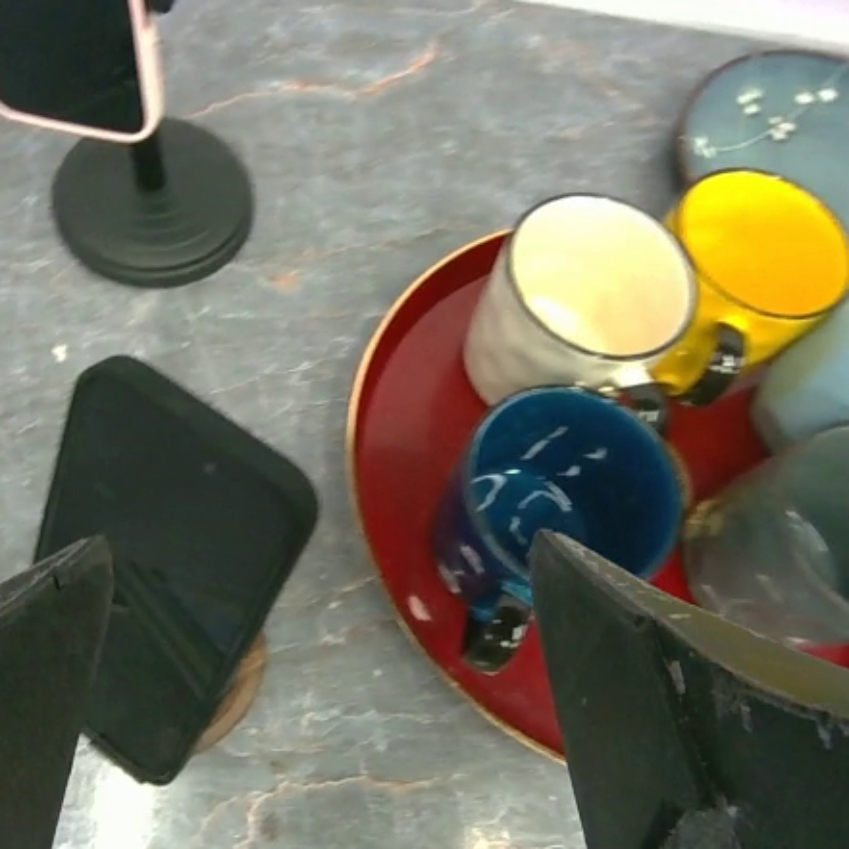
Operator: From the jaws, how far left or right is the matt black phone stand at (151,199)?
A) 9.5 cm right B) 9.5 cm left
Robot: B)
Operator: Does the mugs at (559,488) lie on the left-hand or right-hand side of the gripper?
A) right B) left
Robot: A)
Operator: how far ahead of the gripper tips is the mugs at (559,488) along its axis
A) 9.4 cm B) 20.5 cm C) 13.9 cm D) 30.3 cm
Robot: C)
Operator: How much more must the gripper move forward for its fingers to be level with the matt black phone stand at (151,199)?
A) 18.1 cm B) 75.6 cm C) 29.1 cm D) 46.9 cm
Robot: C)
